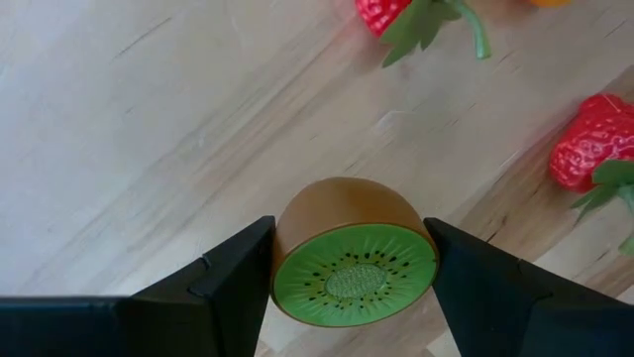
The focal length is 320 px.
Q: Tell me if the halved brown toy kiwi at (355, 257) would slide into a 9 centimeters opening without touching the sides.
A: Yep
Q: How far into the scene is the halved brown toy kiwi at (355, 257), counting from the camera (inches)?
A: Approximately 3.4 inches
